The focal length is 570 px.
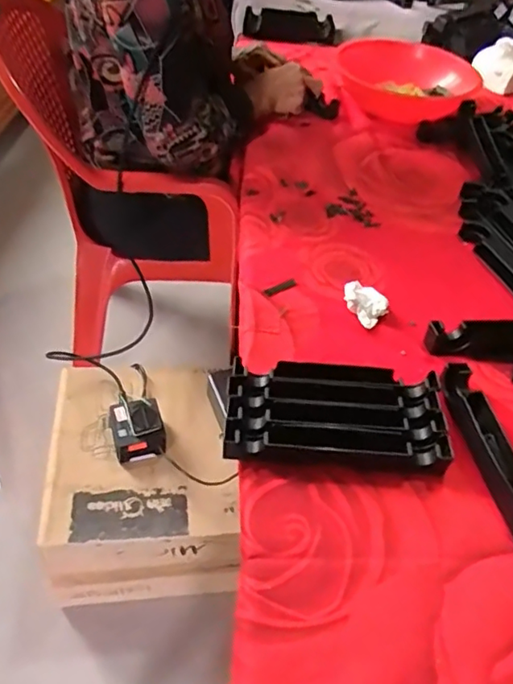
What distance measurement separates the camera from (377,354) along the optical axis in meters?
0.622

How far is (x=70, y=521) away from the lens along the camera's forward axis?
77.7 cm

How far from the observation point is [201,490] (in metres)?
0.830

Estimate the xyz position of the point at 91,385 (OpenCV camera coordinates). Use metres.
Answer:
(-0.273, 0.071, 0.946)

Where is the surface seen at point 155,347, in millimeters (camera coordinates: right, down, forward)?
(-217, 11, 1234)

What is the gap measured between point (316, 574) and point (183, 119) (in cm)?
62.6

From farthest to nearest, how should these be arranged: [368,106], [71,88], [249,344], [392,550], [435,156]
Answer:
[71,88] → [368,106] → [435,156] → [249,344] → [392,550]

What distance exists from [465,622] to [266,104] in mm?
840

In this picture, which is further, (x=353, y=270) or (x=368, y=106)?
(x=368, y=106)

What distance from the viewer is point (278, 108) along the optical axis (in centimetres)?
99.3

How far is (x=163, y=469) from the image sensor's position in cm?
84.8

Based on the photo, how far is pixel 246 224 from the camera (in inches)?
31.36

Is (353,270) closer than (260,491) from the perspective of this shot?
No

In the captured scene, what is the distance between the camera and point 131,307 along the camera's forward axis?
126.3 cm

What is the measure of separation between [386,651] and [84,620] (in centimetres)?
60.5

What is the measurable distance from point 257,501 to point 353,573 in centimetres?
9.4

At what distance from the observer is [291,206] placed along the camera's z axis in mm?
818

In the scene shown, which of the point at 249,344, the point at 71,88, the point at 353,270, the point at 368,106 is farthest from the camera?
the point at 71,88

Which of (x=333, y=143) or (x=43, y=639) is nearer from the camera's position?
(x=43, y=639)

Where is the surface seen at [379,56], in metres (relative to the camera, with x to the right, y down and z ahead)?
(0.244, -0.565, 1.120)

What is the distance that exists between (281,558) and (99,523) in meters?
0.406

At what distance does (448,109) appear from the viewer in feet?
3.299

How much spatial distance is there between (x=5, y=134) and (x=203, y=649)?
66.21 inches
